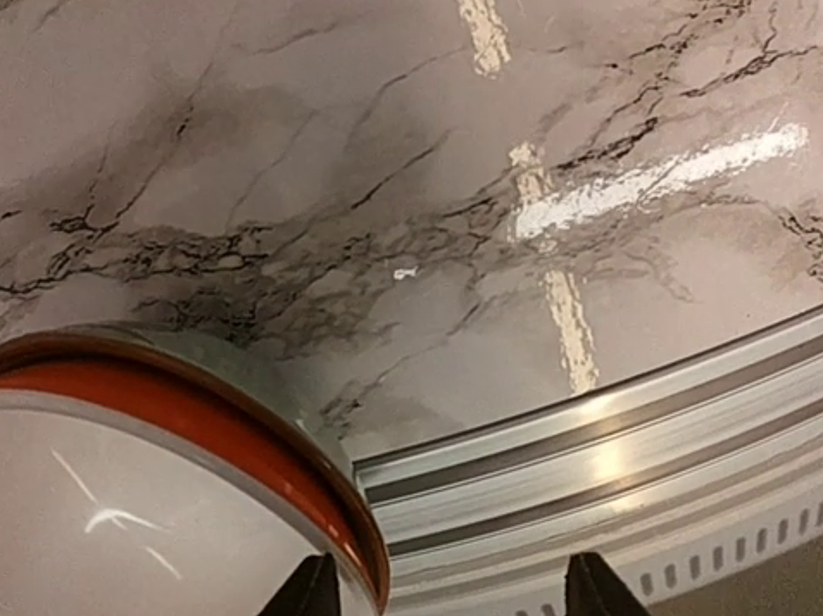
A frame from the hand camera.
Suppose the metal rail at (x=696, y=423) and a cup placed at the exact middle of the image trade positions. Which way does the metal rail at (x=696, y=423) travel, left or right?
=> Left
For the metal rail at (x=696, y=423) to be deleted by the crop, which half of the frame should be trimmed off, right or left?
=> Right
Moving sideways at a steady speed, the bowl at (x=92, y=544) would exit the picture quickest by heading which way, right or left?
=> Left
